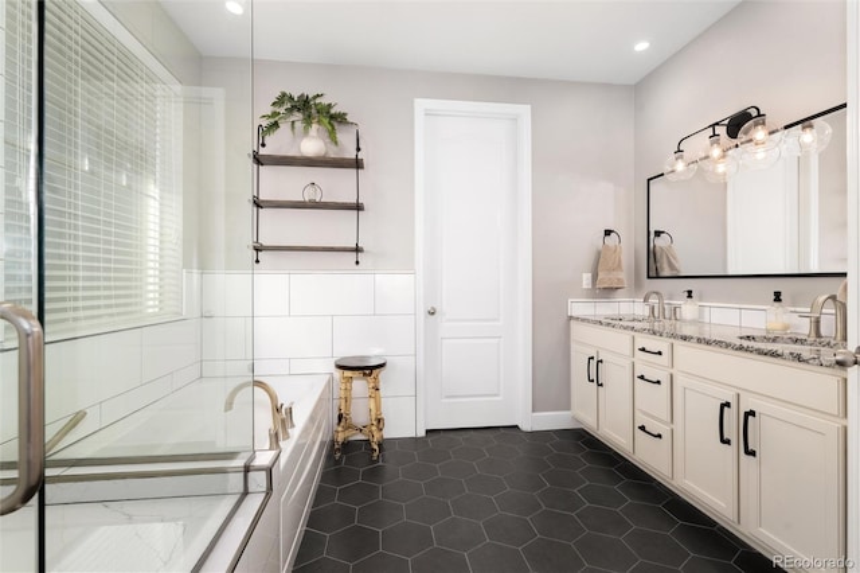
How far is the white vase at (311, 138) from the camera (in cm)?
241.6
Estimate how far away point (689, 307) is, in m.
2.269
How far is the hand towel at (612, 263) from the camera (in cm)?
269.3
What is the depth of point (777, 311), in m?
1.773
